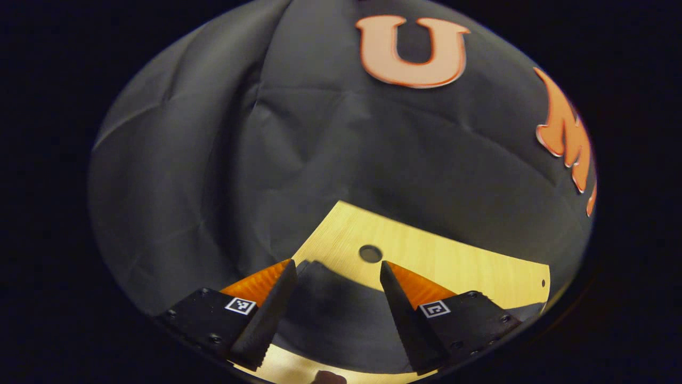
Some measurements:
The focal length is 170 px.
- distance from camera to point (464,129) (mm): 271
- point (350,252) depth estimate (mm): 352
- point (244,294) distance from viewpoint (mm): 80
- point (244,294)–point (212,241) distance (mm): 576
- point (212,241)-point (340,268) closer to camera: point (340,268)
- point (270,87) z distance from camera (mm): 385
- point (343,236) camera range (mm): 388
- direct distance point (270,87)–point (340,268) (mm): 584
